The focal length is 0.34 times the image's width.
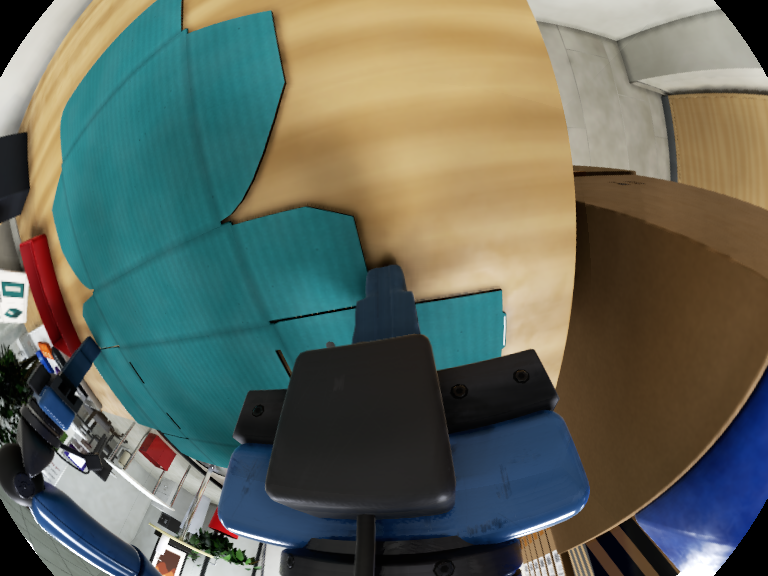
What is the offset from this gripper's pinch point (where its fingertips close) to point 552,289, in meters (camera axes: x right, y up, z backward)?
(0.115, -0.002, -0.001)

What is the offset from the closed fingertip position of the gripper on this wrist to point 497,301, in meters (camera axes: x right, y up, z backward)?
(0.071, -0.010, -0.002)

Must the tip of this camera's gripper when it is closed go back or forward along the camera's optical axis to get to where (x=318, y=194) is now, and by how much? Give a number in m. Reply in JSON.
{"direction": "back", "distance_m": 0.020}

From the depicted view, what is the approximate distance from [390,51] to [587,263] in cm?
27.5

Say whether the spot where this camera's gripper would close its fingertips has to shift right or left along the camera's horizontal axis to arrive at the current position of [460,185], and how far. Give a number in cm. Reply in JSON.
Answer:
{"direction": "right", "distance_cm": 4.0}

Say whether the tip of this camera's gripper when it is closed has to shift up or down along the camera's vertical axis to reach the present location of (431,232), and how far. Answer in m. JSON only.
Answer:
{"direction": "up", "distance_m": 0.030}

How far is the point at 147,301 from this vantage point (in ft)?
0.55

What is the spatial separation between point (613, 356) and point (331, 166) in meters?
0.31

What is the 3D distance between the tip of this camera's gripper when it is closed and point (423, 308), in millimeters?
27

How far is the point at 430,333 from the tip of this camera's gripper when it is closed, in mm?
44

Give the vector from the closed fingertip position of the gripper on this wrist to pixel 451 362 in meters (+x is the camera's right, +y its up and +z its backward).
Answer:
(0.046, -0.055, -0.023)

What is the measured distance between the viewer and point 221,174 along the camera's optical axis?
0.423 feet

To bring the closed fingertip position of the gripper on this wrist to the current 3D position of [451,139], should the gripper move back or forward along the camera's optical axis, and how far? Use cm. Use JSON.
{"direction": "back", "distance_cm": 3.4}

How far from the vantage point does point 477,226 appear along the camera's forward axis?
0.472ft

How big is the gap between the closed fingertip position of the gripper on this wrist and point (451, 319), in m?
0.05

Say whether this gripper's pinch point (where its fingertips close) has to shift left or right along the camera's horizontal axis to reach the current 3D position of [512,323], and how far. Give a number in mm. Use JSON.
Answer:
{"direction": "right", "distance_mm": 88}

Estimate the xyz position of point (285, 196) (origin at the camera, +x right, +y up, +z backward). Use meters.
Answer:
(-0.057, 0.053, -0.139)

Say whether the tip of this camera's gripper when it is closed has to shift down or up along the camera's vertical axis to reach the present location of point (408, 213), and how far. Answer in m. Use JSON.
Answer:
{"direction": "up", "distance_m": 0.040}

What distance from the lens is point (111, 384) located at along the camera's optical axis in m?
0.24

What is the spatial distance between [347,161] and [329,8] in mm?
103
